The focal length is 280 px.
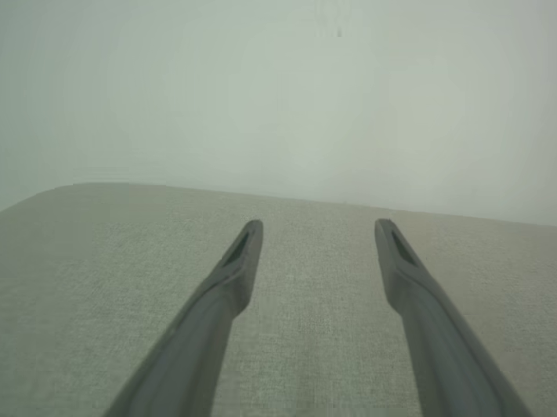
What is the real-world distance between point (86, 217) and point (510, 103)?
73.0cm

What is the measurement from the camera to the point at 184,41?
0.51 meters

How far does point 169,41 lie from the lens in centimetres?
50.9

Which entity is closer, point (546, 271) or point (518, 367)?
point (518, 367)

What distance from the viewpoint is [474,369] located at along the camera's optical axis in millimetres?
52

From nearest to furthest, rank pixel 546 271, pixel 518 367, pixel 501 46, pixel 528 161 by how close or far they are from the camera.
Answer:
pixel 518 367 < pixel 546 271 < pixel 501 46 < pixel 528 161

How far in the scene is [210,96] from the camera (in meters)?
0.54

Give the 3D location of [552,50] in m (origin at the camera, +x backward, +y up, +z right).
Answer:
(-0.440, 0.294, 0.497)

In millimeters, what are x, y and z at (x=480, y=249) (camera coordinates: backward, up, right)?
(-331, -54, 264)

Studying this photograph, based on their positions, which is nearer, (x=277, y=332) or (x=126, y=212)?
(x=277, y=332)

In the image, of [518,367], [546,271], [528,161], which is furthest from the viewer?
[528,161]

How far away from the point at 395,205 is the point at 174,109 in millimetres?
495

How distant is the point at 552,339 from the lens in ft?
0.70

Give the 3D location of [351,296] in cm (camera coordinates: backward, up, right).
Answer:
(-25.3, -8.3, 6.8)

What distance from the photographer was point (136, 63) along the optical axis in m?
0.53

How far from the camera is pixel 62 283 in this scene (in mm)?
267

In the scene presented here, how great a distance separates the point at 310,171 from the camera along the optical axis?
589mm

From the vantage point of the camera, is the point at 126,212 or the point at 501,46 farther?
the point at 501,46

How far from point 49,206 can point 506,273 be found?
23.08 inches

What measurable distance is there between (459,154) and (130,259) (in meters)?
0.60

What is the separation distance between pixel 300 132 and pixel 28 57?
50.9 centimetres

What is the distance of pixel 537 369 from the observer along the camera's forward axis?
0.19 meters

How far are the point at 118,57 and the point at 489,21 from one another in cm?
65.1
